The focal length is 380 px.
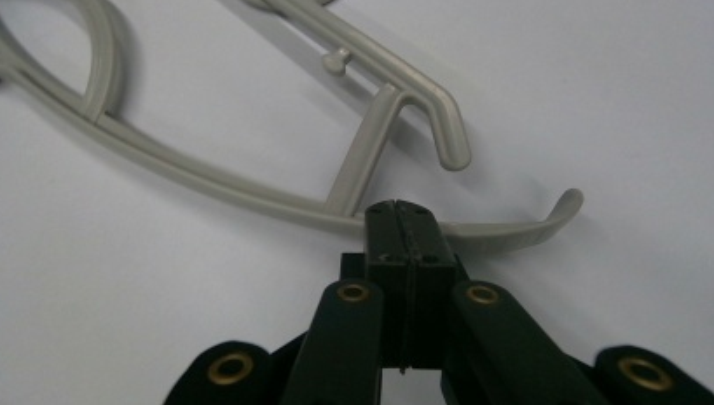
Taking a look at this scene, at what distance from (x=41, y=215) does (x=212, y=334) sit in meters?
0.079

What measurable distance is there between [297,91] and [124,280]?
9.3 centimetres

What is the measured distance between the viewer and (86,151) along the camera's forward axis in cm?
14.6

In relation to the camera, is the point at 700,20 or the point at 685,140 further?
the point at 700,20

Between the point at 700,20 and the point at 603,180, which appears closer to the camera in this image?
the point at 603,180

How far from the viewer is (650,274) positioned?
0.403 ft

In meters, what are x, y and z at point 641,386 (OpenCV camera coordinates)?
(0.039, 0.025, 0.051)

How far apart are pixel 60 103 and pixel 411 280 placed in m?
0.160

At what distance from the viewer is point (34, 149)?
14.7 cm

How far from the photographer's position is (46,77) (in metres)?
0.157

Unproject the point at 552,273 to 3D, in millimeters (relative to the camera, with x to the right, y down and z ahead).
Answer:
(65, 23, 125)

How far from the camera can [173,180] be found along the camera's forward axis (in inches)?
5.49

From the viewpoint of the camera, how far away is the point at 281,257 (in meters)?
0.129

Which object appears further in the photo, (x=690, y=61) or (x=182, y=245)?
(x=690, y=61)

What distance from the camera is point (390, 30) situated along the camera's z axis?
0.165 metres

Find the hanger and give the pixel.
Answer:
(250,198)

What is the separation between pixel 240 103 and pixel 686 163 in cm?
17.1

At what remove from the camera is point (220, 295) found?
12.4cm
